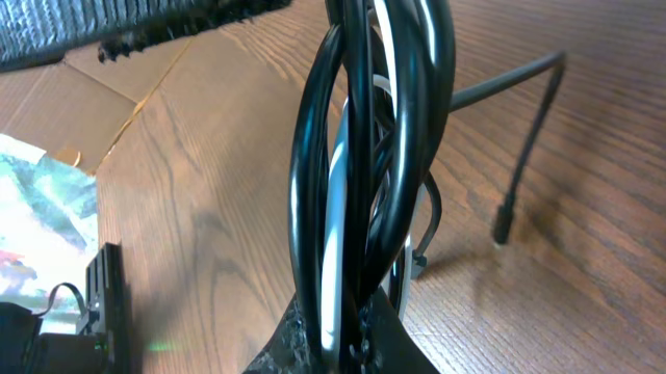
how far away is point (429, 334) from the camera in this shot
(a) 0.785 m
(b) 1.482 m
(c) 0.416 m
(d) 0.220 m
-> d
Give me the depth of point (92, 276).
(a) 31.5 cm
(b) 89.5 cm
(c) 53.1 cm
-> c
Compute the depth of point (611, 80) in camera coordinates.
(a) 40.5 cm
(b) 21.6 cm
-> b
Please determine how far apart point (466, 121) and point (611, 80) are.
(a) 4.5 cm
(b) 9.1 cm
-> b
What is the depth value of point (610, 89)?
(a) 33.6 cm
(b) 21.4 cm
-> b
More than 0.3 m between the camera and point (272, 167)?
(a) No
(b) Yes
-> b
